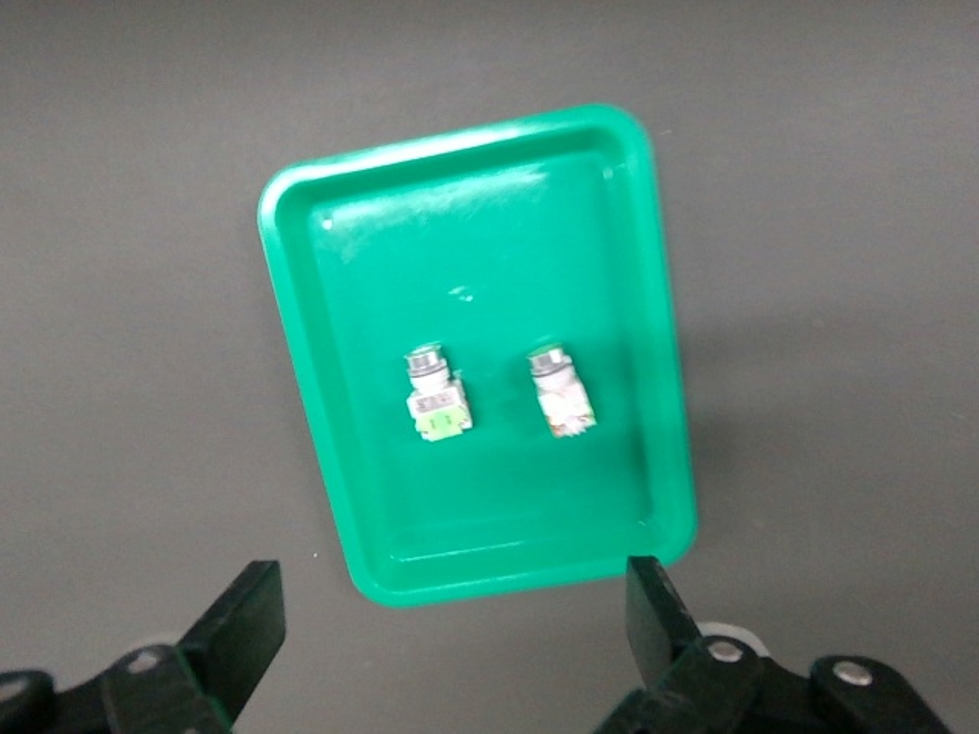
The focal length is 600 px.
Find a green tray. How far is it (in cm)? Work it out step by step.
Pixel: (500, 240)
Edges: (443, 135), (534, 587)
Size in the image = sqrt((534 - 443)^2 + (587 - 135)^2) = 461 px
Real size ≈ 33.3 cm
Distance = focal length * real size / size in the image = 600 * 33.3 / 461 = 43.3 cm
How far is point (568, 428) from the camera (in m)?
0.41
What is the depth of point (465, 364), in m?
0.44
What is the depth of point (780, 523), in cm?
46.4
